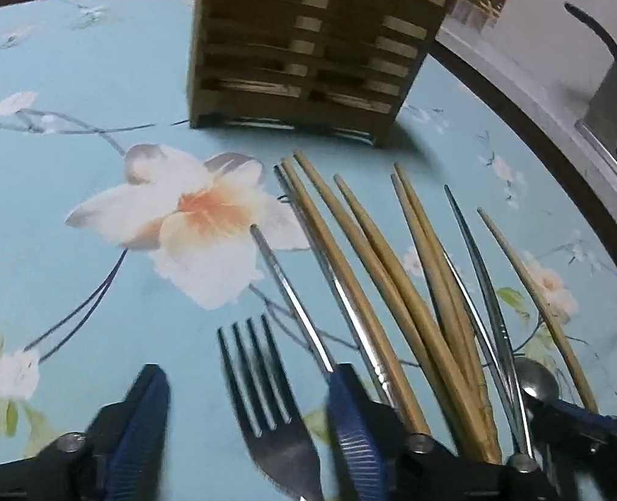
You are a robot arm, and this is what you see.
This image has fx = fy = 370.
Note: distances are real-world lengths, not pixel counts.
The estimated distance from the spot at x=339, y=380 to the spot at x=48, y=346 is 4.1 inches.
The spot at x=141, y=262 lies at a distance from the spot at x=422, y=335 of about 5.0 inches.
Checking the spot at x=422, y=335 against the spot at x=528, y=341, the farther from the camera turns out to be the spot at x=528, y=341.
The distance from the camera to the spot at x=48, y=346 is 4.2 inches.
